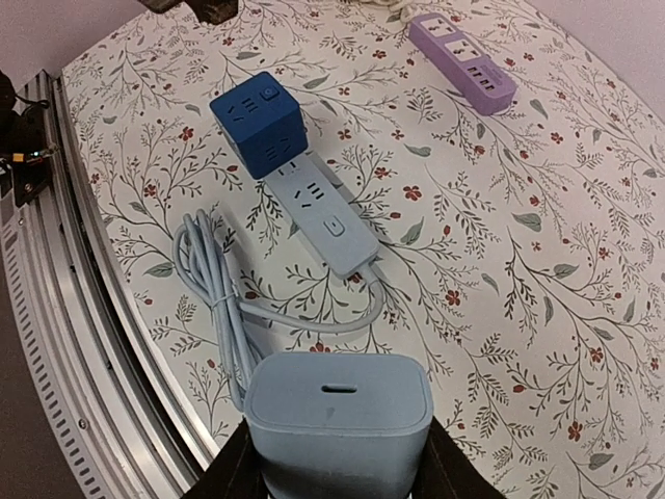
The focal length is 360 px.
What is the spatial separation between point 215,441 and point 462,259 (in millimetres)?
269

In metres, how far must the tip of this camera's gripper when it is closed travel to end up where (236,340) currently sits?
0.18

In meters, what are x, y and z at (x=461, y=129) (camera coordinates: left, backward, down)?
(-0.137, -0.349, -0.126)

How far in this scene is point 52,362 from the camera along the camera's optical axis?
28.3 centimetres

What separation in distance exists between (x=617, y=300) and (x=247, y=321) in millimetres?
365

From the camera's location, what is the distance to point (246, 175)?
0.34m

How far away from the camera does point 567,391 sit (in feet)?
0.84

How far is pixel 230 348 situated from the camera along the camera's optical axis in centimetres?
25.1

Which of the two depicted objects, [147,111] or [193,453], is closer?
[193,453]

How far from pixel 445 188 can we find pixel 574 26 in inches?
16.20

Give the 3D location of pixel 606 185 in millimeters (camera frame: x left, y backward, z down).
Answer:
(-314, -322, -71)

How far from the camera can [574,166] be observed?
13.00 inches

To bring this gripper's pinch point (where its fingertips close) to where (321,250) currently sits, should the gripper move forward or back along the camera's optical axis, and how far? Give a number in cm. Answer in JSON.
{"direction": "forward", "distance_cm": 19.1}

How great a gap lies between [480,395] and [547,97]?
0.36 metres

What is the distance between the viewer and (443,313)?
28.9cm

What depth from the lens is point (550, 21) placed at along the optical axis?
1.381 ft

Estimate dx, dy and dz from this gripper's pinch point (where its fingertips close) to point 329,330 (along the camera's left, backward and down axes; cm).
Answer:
(0.4, -18.5, 1.3)

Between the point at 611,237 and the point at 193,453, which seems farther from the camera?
the point at 611,237

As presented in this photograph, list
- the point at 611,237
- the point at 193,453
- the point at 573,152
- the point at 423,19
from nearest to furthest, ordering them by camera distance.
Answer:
1. the point at 193,453
2. the point at 611,237
3. the point at 573,152
4. the point at 423,19

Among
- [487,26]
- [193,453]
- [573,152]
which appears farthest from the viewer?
[487,26]

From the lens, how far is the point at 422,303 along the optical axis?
29.3 cm

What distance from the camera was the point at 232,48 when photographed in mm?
410

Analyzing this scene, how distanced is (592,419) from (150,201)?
49.5cm

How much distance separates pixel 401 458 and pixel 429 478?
0.59 inches

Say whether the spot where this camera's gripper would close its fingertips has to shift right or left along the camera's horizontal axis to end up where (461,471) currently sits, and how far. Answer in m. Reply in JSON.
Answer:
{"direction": "right", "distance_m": 0.026}

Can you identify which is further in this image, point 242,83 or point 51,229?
point 51,229

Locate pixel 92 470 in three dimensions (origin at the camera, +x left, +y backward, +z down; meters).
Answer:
(0.239, -0.246, 0.221)
